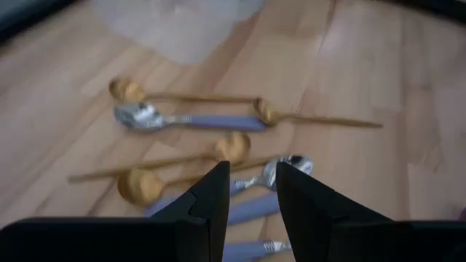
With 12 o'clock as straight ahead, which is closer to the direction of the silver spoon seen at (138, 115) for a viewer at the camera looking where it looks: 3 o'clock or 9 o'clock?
9 o'clock
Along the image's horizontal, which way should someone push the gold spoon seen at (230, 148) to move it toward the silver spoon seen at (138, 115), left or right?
left
